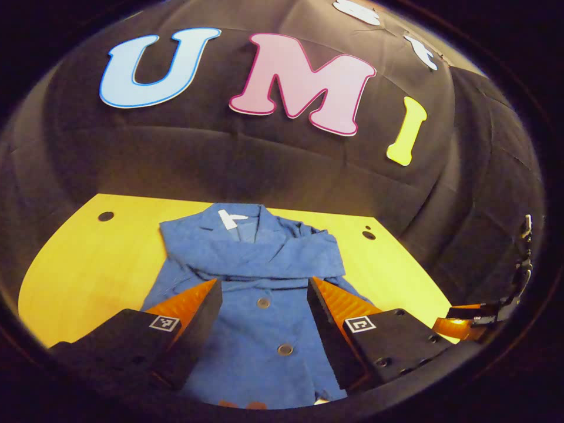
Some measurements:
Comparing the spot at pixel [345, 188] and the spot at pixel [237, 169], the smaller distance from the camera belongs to the spot at pixel [237, 169].
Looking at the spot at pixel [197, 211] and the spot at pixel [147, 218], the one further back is the spot at pixel [197, 211].
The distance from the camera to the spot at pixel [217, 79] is 292 mm.
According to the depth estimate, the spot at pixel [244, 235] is 450 mm from the camera.
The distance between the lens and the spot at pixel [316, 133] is 438 mm.
